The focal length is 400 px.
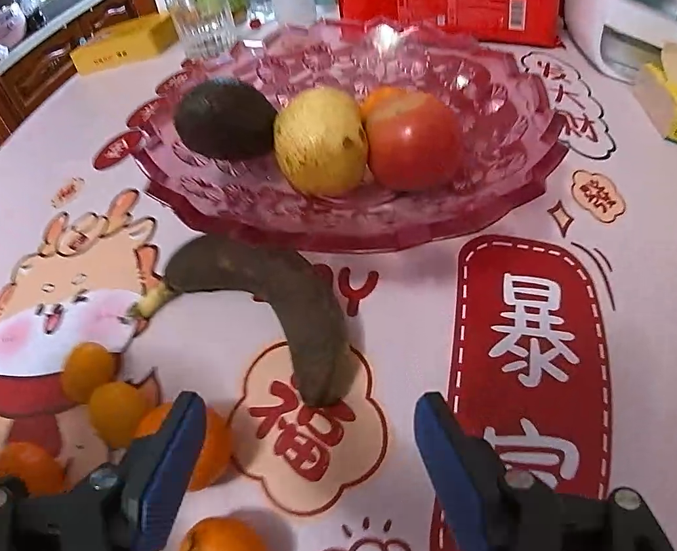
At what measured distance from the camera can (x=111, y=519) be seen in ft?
0.188

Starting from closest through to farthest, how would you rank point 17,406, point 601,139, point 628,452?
point 628,452, point 17,406, point 601,139

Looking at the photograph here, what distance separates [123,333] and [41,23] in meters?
1.570

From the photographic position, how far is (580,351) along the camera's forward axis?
19.4cm

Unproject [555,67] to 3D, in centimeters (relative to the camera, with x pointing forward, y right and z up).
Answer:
(38.6, 26.7, 25.2)

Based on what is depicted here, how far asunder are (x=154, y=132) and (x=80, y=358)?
149mm

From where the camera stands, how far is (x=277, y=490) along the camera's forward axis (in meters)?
0.168

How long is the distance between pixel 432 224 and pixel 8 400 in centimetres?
29.1

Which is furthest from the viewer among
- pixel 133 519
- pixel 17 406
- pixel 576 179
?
pixel 576 179

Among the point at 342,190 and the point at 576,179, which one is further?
the point at 576,179

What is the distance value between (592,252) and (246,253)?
224 mm

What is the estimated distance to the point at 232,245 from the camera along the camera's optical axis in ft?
0.723

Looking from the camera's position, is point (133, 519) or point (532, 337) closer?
point (133, 519)

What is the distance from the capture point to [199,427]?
0.099 m

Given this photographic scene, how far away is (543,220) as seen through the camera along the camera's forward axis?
0.822ft

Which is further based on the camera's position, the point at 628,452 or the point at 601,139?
the point at 601,139

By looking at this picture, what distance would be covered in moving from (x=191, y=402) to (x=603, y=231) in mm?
279

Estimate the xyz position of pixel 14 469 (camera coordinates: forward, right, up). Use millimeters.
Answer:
(139, -168, -101)

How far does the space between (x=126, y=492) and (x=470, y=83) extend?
32.8 centimetres

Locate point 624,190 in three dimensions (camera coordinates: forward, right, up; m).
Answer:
(0.264, 0.237, 0.072)

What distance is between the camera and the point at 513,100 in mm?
246

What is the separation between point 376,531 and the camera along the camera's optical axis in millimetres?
154

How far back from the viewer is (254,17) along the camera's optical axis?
515mm
